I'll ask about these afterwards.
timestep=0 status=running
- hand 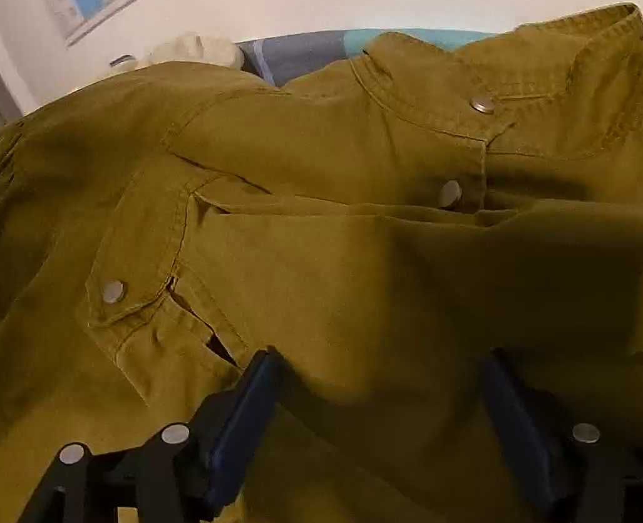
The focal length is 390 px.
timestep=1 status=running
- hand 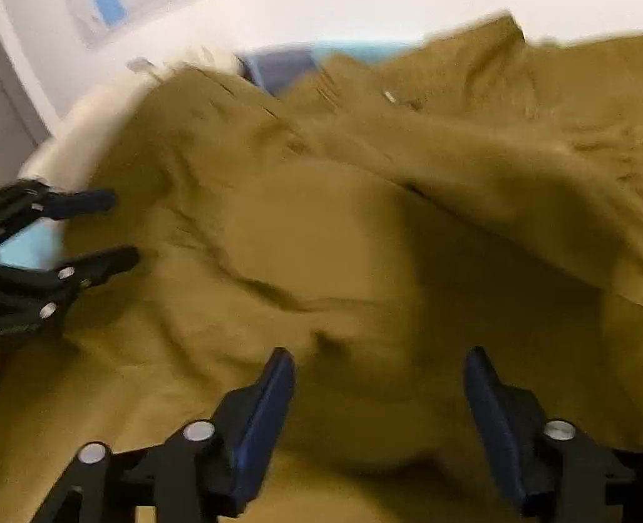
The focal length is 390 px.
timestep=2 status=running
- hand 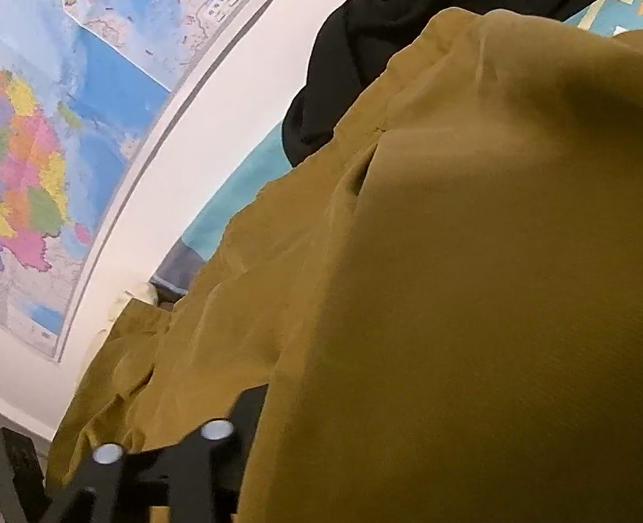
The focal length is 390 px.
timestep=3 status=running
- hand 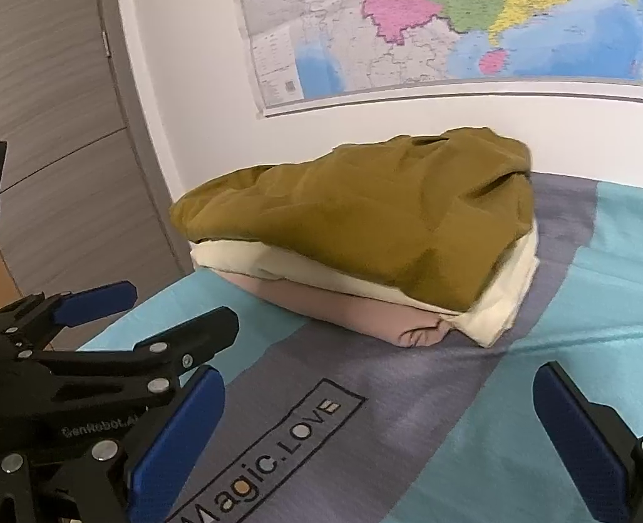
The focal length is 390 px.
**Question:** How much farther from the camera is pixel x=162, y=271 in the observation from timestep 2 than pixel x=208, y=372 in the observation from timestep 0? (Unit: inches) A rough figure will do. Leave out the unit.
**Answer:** 16

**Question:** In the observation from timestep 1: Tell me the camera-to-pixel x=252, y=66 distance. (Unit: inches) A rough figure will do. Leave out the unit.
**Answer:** 15

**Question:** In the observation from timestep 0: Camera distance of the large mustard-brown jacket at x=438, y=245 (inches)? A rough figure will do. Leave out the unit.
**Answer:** 4

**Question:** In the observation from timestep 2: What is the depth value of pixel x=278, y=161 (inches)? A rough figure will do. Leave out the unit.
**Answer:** 16

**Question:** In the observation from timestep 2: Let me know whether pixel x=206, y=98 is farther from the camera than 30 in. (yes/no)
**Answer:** No

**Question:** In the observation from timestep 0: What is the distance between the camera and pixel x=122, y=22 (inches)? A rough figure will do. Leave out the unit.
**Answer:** 17

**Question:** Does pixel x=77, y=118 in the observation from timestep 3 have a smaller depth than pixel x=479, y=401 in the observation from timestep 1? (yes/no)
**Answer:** No

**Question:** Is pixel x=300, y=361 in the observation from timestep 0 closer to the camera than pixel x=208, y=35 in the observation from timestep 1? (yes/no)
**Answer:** Yes

